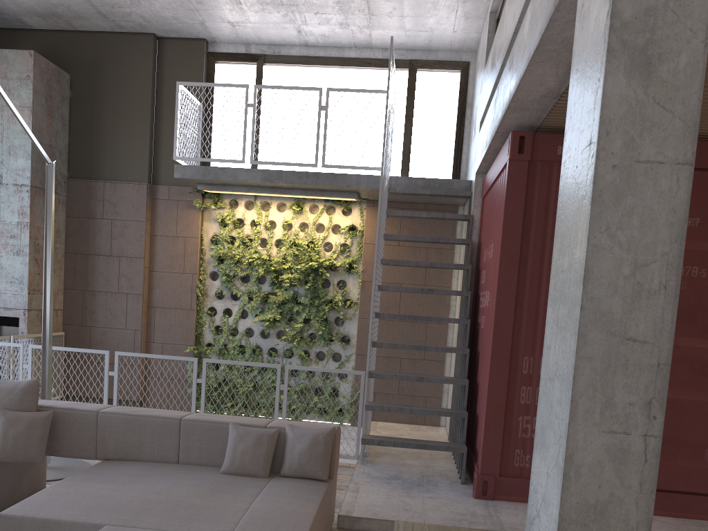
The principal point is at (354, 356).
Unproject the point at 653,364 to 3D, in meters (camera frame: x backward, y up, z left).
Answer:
(-2.16, -0.03, -1.07)

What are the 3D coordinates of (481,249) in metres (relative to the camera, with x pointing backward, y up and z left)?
(-6.65, 1.17, -1.40)

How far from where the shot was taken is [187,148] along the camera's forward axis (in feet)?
25.8

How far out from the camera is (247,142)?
842cm

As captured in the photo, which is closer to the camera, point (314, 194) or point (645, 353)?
point (645, 353)

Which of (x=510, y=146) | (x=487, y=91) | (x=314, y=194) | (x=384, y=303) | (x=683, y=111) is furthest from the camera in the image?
(x=384, y=303)

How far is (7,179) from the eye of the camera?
7.66m

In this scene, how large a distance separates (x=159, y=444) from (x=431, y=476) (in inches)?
105

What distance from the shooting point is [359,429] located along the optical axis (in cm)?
632

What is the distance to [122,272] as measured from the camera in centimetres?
845

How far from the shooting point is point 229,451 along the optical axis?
418 cm

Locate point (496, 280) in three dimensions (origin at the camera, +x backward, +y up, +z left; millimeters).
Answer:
(-5357, 676, -1255)

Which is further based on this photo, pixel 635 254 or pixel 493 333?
pixel 493 333

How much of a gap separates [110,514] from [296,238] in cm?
569

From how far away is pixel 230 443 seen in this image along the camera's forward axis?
420cm

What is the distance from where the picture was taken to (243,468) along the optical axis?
414 cm

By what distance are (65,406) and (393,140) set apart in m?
5.69

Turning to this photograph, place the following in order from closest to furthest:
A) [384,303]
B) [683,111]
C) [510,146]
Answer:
[683,111]
[510,146]
[384,303]

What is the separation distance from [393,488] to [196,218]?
504cm

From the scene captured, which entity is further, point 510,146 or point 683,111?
point 510,146

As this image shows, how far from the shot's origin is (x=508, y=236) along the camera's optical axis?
5037mm

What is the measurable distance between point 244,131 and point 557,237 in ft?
18.8

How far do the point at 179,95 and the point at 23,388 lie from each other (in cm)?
466
